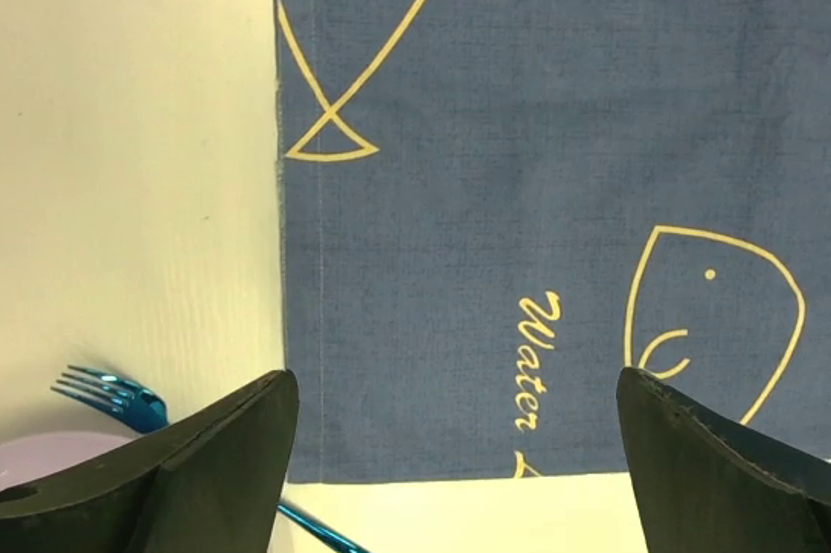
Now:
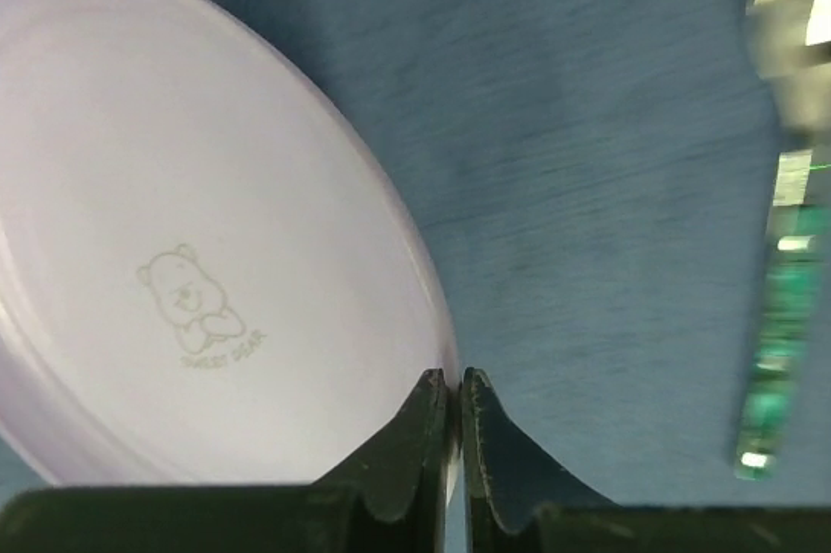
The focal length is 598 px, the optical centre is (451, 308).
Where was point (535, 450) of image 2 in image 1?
on the gripper
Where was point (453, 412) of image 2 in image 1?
on the gripper
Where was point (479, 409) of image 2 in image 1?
on the gripper
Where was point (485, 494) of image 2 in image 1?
on the gripper
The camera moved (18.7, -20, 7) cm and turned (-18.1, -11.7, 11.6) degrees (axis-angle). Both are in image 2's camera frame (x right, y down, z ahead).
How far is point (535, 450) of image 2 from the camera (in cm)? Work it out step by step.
Same point in image 1: it moves with the camera, so can't triangulate
Depth by eye ≈ 9.3 cm
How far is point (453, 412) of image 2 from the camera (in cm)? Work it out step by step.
Same point in image 1: it moves with the camera, so can't triangulate
Depth by eye ≈ 12.1 cm
